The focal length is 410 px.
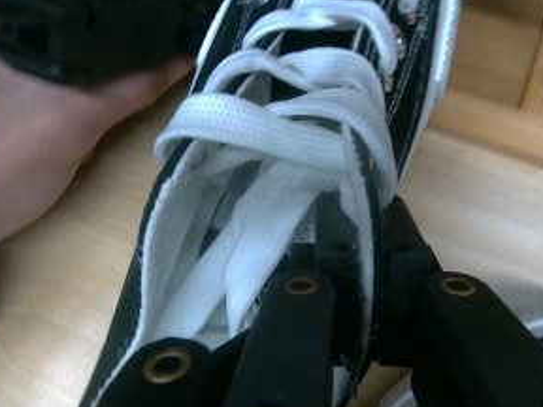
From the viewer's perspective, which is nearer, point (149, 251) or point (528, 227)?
point (149, 251)

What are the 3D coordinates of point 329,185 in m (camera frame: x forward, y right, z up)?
(0.109, 0.016, 0.005)

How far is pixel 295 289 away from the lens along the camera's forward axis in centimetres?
7.5

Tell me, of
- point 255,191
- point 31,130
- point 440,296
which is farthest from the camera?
point 31,130

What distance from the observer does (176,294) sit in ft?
0.417

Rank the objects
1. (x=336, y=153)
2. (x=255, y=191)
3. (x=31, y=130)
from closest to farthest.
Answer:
1. (x=336, y=153)
2. (x=255, y=191)
3. (x=31, y=130)

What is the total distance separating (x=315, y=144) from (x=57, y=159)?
0.383ft

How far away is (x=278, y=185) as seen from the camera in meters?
0.119

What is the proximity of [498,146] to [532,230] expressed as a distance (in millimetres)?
43

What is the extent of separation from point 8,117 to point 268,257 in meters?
0.114

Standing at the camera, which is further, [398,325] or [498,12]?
[498,12]

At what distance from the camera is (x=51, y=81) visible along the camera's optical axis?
146mm

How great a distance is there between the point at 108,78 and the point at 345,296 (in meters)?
0.129

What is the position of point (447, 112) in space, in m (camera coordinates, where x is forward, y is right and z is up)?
(0.191, 0.086, 0.044)

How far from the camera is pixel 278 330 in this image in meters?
0.062

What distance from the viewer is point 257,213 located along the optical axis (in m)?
0.120

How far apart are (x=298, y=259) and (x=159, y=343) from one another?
34 millimetres

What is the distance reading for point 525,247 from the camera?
172 mm

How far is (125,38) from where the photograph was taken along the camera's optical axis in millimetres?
152

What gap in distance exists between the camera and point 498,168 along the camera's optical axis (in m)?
0.186

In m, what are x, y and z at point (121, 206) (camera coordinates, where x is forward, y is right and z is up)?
(0.208, -0.072, -0.001)

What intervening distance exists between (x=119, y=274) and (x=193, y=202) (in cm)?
9.7

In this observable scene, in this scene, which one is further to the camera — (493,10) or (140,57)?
(493,10)
